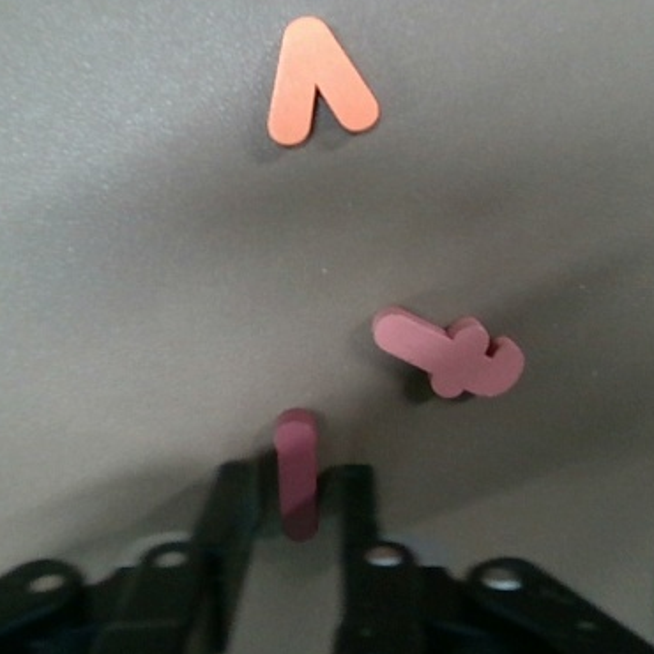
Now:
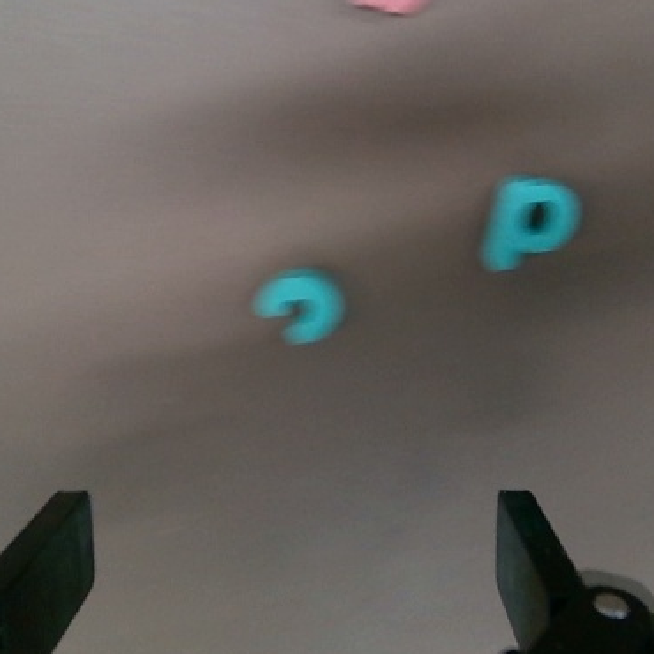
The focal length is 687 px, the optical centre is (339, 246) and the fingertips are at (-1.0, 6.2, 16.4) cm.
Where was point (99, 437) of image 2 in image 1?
out of view
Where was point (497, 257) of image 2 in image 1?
out of view
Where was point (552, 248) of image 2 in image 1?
out of view
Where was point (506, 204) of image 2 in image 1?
out of view
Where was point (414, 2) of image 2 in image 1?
[511, 379]
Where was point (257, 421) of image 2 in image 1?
out of view
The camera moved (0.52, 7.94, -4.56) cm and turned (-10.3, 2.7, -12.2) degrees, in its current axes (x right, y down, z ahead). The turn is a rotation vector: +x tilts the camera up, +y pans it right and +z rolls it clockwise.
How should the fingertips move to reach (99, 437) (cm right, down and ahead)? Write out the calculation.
In image 1: out of view, so can't triangulate
Estimated depth ≈ 25.1 cm
Right of the camera = (x − centre x) × depth / focal length = (99 − 339) × 25.1 / 687 = -8.8 cm
Down from the camera = (y − centre y) × depth / focal length = (437 − 246) × 25.1 / 687 = 7.0 cm
From the fingertips = (right, down, depth) − fingertips = (-8.8, 7.0, 25.1) − (-1.0, 6.2, 16.4) = (-7.8, 0.8, 8.7) cm
Between the fingers? no
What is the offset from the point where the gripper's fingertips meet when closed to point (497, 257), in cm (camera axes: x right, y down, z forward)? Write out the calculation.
In image 1: out of view, so can't triangulate
Estimated depth ≈ 22.9 cm
Right of the camera = (x − centre x) × depth / focal length = (497 − 339) × 22.9 / 687 = 5.3 cm
Down from the camera = (y − centre y) × depth / focal length = (257 − 246) × 22.9 / 687 = 0.4 cm
From the fingertips = (right, down, depth) − fingertips = (5.3, 0.4, 22.9) − (-1.0, 6.2, 16.4) = (6.3, -5.8, 6.5) cm
Between the fingers? no
